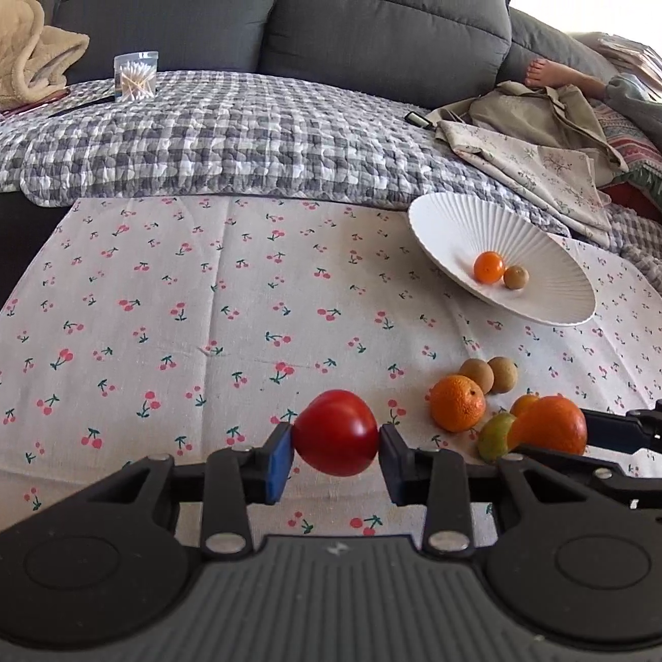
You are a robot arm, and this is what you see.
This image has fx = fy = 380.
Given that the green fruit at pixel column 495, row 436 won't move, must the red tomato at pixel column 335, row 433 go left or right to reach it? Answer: right
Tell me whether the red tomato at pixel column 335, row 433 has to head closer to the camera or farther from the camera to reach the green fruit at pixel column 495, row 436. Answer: farther
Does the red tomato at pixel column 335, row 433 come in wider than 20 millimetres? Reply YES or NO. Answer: YES
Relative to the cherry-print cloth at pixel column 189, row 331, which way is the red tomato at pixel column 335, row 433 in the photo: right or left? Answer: right
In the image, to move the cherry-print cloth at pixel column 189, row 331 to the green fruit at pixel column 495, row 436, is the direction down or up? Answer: down
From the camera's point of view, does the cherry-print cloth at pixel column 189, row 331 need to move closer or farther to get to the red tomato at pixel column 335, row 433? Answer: closer
